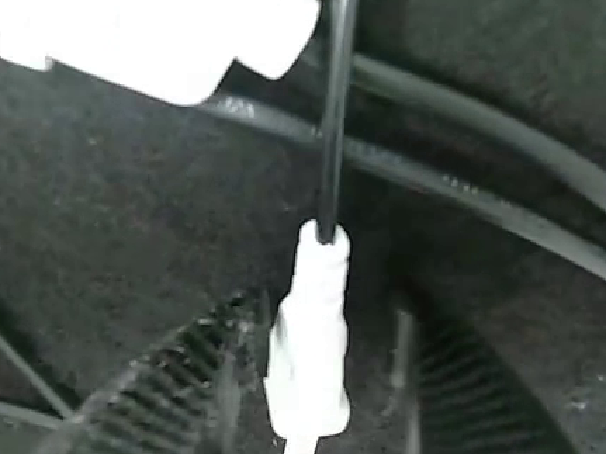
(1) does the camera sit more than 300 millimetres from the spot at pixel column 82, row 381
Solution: Nope
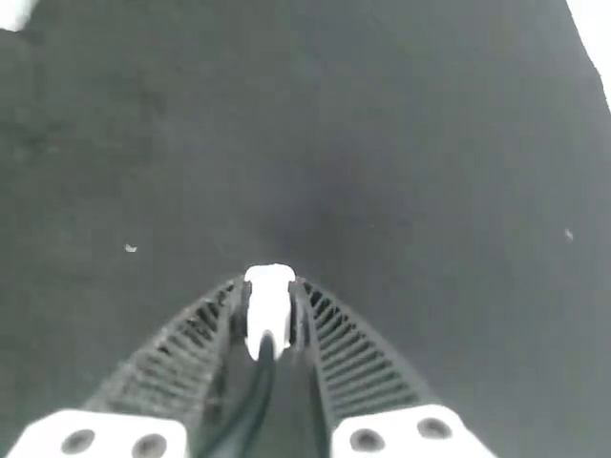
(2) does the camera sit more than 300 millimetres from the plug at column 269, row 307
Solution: Nope
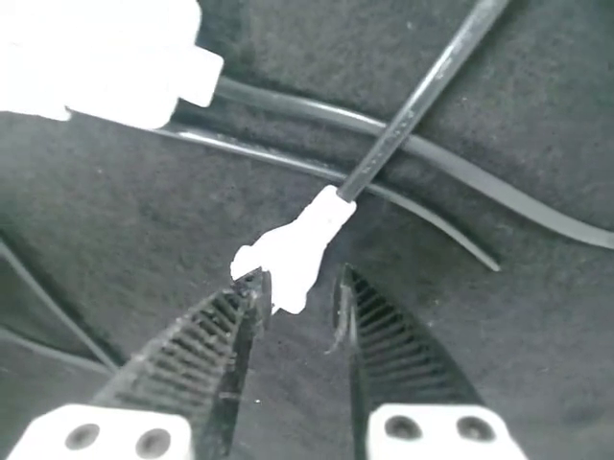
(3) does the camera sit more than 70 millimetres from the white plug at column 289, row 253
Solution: Yep
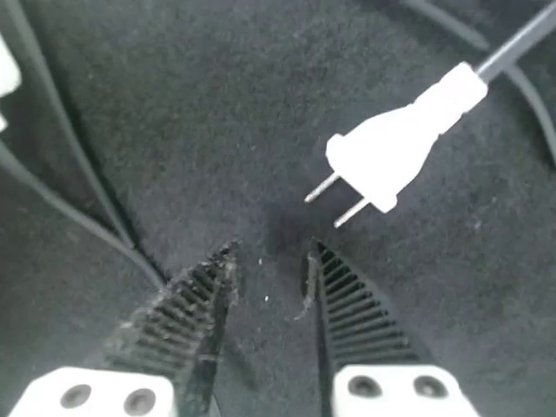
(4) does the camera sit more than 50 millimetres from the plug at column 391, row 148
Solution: Yep
